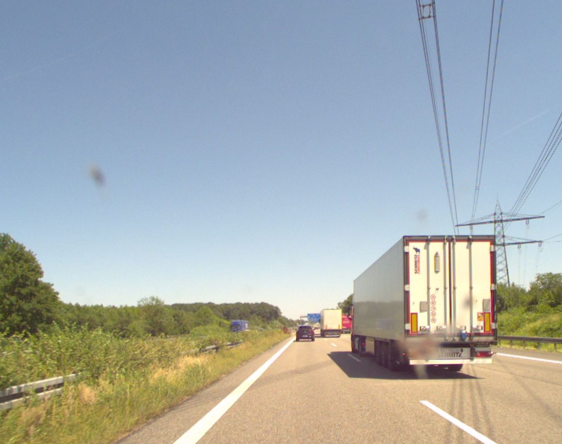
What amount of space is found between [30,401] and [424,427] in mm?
5449

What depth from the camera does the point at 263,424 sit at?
7456 mm

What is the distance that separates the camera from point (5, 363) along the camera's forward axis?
7.06 metres

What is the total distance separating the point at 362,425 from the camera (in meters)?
7.18

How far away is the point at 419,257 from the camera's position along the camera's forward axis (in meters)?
13.1

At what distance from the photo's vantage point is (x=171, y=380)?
10994mm

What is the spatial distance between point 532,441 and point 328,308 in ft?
205

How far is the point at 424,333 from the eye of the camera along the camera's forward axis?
12536mm

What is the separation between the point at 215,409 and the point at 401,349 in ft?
24.8

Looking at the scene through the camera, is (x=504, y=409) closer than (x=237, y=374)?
Yes

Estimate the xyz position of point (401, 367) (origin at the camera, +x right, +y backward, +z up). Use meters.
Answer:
(3.72, -14.72, -4.37)

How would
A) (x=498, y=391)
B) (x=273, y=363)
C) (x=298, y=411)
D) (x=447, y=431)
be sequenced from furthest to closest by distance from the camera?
(x=273, y=363)
(x=498, y=391)
(x=298, y=411)
(x=447, y=431)

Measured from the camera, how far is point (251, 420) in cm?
790

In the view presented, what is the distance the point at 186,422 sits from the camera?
796 cm

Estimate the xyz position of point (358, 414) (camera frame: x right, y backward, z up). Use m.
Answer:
(1.35, -8.24, -3.27)

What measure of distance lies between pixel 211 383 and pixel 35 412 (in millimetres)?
7302

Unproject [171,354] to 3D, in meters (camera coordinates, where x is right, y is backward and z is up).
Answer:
(-3.13, -14.08, -3.74)

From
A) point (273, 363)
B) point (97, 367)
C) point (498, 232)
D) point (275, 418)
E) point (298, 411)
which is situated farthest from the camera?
point (273, 363)

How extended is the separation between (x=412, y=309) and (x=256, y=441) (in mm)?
7548

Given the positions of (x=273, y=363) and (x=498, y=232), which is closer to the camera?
(x=498, y=232)

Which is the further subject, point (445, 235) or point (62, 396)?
point (445, 235)

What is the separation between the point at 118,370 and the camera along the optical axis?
9971 mm

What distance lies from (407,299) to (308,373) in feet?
16.0
